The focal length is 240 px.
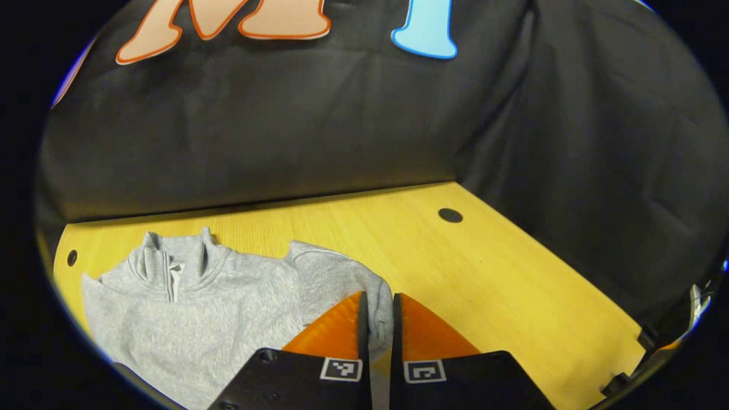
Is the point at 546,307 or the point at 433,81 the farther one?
the point at 433,81

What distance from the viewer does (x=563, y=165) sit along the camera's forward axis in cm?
36.5

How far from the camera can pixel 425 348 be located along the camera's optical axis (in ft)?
0.27

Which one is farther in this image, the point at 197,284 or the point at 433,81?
the point at 433,81

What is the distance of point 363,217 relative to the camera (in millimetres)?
404

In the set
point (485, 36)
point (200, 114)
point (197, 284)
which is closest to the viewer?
point (197, 284)

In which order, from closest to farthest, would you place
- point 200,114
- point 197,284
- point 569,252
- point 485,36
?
point 197,284, point 200,114, point 485,36, point 569,252

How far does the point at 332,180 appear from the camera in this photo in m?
0.41

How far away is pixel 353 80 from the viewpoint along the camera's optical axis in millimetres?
311

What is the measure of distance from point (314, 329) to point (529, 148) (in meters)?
0.56

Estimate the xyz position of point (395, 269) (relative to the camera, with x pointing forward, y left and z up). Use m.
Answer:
(0.306, -0.040, -0.098)

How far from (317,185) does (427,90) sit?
0.27 meters

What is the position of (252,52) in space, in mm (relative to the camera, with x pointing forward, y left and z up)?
(235, 160, 233)

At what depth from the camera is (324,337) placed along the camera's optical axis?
0.09 m

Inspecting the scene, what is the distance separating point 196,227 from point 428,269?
377mm

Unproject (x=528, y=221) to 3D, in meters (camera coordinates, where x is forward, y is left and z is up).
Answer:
(0.486, -0.402, -0.050)

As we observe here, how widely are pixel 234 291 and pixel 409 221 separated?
0.975 feet

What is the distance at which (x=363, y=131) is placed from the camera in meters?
0.37

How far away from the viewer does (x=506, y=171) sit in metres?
0.52

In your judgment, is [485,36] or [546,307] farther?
[485,36]

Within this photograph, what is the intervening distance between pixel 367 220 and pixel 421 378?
343 mm

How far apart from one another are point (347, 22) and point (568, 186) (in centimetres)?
54.1

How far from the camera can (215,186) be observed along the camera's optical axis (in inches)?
13.19
